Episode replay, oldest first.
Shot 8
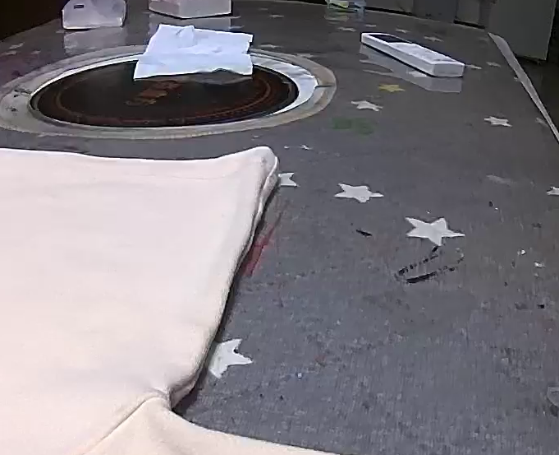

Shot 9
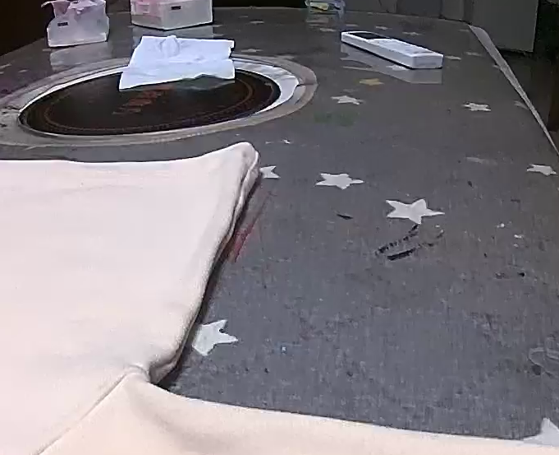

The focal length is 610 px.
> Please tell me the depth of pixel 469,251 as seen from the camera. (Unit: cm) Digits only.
28.8
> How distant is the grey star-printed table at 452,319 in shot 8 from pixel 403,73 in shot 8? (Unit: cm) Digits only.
43.1
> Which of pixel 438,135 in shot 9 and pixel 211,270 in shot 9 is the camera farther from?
pixel 438,135 in shot 9
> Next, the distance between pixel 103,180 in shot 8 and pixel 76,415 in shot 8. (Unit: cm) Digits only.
18.3
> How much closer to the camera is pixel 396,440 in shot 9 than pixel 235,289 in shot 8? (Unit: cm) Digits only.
9.0
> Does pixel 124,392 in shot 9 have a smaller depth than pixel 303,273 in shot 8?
yes
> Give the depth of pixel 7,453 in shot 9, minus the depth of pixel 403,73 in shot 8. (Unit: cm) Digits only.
-46.1
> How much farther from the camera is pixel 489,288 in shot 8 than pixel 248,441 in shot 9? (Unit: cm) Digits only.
10.4
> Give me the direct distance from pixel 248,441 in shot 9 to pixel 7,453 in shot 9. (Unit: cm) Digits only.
7.5
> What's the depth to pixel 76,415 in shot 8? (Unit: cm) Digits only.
17.6
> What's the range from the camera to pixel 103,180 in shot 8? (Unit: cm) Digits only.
33.5
